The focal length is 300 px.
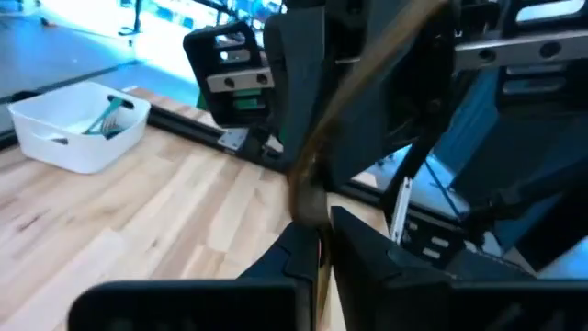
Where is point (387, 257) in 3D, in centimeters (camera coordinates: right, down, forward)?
(2.0, 2.0, 6.7)

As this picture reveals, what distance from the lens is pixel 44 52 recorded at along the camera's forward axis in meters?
2.812

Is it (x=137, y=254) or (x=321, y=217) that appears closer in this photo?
(x=321, y=217)

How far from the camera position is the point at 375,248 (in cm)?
7.2

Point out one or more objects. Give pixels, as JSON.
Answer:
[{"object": "gold utensil", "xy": [347, 91]}]

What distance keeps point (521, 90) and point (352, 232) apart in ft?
0.368

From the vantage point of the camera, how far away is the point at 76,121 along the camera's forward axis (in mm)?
591

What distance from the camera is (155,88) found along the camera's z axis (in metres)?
2.984

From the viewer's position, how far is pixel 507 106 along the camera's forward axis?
135 mm

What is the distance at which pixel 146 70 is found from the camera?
3311 mm

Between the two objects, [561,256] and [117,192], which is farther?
[561,256]

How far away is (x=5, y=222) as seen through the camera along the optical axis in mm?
382

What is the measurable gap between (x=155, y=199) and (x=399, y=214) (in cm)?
51.1

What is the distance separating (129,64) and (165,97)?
3000 mm

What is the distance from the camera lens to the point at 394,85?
0.369 feet

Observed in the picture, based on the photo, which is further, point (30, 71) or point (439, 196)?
point (439, 196)

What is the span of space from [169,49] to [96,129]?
13.093ft

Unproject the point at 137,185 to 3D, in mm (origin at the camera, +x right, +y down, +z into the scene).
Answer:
(-283, 29, 525)
